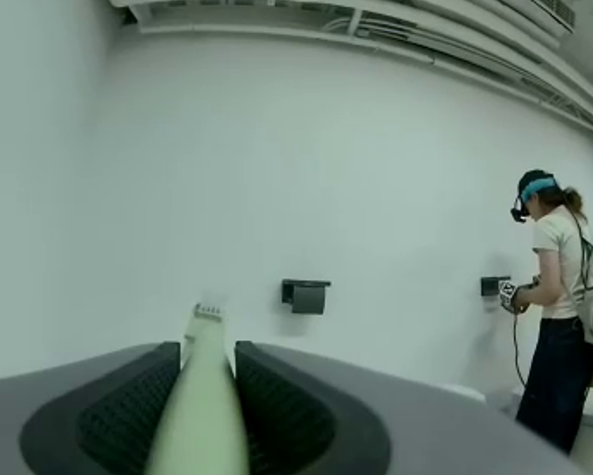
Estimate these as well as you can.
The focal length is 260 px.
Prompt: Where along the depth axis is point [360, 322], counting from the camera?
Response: That's 114.5 centimetres.

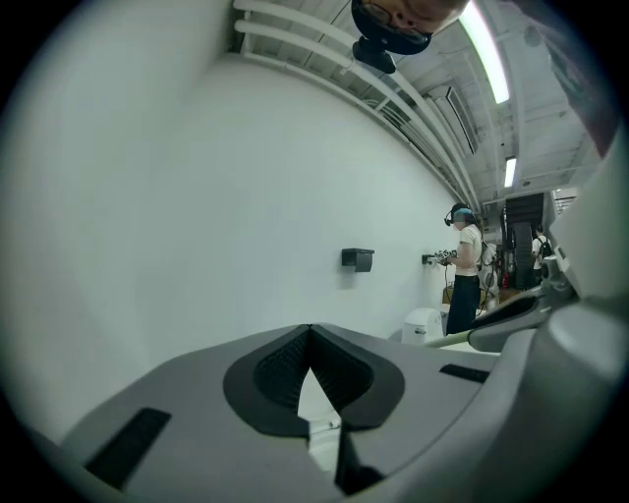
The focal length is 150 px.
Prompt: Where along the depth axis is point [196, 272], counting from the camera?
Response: That's 51.7 centimetres.

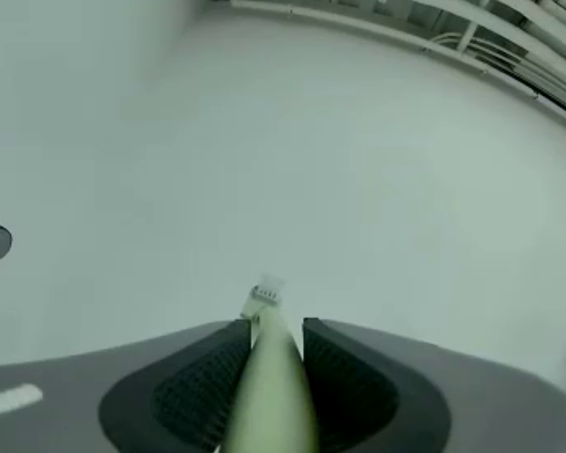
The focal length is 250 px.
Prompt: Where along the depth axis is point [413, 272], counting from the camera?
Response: That's 71.8 centimetres.

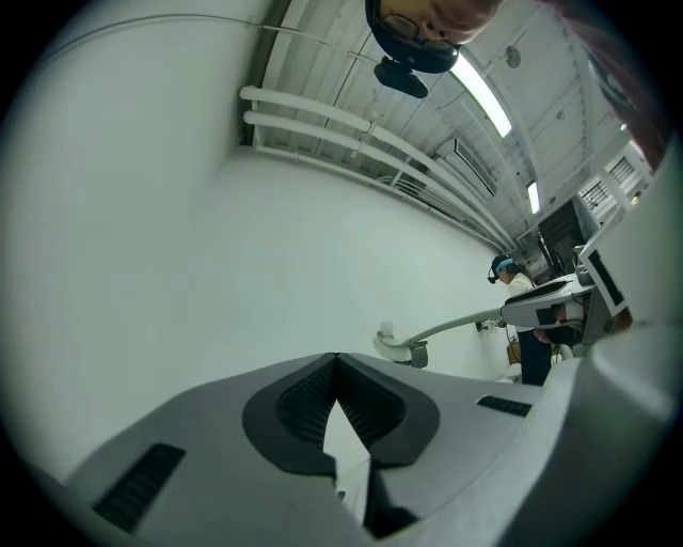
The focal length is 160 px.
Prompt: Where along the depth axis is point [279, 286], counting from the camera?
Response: That's 67.4 centimetres.

